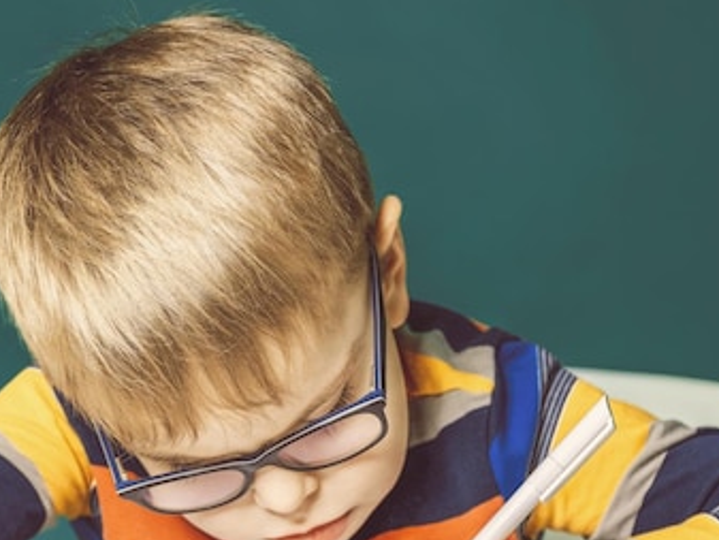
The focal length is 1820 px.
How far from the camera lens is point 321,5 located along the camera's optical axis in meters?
2.31

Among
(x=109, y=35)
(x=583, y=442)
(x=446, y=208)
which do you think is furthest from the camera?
(x=446, y=208)

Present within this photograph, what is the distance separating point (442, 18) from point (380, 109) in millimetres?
140

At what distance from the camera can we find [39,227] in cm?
106

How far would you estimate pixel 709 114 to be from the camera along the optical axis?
2.31 m

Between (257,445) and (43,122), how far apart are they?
0.80 feet

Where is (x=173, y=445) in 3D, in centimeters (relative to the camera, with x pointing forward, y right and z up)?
(103, -11, -10)

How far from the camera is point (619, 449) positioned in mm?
1236

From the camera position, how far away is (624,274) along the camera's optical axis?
2323 millimetres

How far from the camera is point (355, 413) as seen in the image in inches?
41.2

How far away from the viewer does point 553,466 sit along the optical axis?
0.97m

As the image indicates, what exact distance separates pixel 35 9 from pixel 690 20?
2.72ft

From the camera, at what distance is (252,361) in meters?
1.01

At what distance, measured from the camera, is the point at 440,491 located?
4.12ft

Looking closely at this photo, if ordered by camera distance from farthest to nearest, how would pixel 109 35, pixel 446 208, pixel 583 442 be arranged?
pixel 446 208, pixel 109 35, pixel 583 442

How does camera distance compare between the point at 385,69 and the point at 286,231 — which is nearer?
the point at 286,231

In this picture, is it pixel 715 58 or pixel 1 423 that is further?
pixel 715 58

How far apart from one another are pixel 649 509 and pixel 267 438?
1.08 feet

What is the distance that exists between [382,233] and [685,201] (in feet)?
4.03

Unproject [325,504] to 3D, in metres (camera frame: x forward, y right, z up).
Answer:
(1.08, -0.02, -0.14)

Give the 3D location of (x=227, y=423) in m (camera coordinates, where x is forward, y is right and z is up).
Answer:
(1.02, -0.07, -0.09)

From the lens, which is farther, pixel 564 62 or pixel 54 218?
pixel 564 62

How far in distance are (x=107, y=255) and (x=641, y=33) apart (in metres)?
1.42
